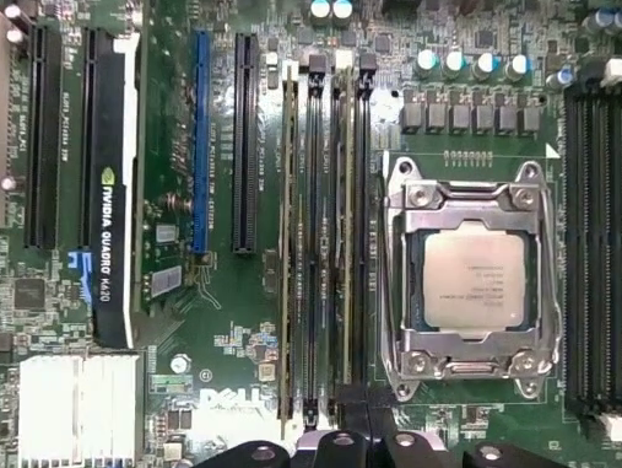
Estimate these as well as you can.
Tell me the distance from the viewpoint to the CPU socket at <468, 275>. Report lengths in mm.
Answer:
I'd estimate 200 millimetres.
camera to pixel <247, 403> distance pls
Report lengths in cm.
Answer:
Depth: 20.5 centimetres.
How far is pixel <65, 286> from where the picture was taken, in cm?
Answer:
20.4 centimetres or so.
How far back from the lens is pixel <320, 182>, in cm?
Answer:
I'd say 20.4 centimetres.
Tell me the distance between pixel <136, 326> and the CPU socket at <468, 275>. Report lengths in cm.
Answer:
It comes to 12.9 centimetres.
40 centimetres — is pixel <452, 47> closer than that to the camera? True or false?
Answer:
True
